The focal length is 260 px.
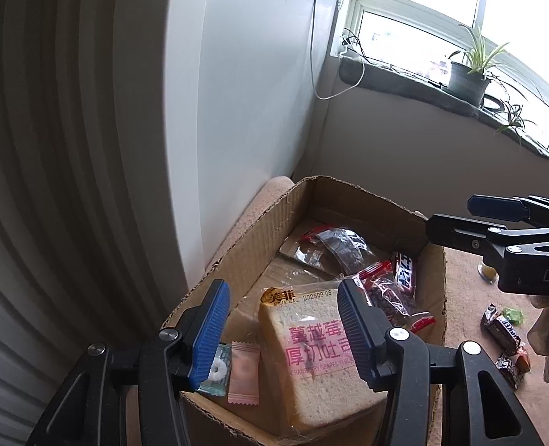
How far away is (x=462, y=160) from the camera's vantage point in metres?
0.623

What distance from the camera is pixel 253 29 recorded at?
7.13 inches

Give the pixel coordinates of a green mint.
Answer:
[216, 371]

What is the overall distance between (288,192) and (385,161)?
1.928ft

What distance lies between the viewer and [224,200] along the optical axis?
0.872ft

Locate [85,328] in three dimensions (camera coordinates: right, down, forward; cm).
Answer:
(-23.8, 13.3, 23.9)

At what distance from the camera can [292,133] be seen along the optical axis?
50.5cm

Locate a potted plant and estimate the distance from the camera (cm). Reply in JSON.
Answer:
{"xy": [470, 74], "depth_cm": 50.7}

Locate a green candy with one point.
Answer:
(512,314)

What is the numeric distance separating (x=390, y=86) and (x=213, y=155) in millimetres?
625

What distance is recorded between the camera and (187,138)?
0.145m

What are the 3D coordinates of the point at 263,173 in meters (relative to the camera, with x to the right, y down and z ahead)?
(-0.018, -0.076, 0.389)

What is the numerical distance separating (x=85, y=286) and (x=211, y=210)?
0.600 ft

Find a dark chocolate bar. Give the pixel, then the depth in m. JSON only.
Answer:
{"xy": [406, 270], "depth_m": 0.241}

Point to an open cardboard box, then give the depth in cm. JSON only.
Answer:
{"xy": [246, 242], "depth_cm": 20.5}

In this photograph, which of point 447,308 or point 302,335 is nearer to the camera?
point 302,335

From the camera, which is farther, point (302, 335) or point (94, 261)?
point (94, 261)

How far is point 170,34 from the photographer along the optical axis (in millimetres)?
89

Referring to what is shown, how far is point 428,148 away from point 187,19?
75.9 cm

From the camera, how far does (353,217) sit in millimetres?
302

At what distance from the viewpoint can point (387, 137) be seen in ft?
2.224

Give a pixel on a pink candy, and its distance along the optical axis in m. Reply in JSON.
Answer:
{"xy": [244, 375], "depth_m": 0.165}

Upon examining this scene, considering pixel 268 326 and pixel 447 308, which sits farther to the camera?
pixel 447 308
